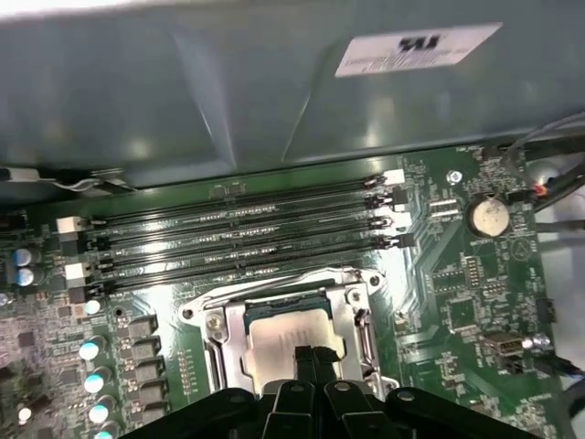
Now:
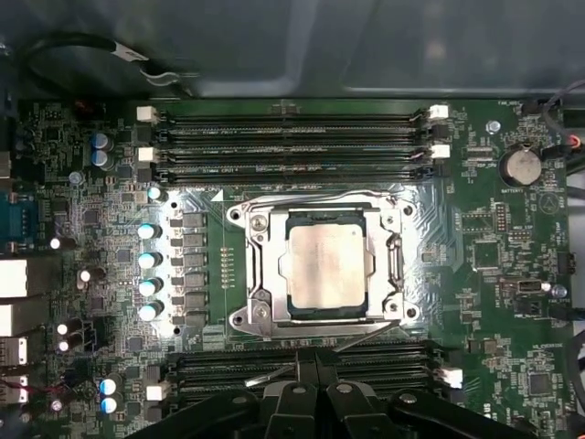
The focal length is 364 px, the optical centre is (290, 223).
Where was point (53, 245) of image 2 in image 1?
out of view
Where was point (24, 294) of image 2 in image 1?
out of view
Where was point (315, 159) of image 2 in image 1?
[268, 240]
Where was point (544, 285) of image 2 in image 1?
[525, 343]
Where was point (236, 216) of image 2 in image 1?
[189, 314]
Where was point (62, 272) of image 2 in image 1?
[1, 406]
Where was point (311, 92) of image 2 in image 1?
[254, 169]
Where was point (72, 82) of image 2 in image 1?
out of view
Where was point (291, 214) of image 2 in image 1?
[248, 306]
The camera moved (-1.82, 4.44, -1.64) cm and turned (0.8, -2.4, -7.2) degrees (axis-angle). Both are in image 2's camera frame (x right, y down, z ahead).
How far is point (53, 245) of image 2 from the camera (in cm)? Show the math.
Match in image 1: out of view, so can't triangulate
Estimated depth: about 17.5 cm
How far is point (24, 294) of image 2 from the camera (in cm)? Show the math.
Match in image 1: out of view, so can't triangulate
Estimated depth: about 15.8 cm
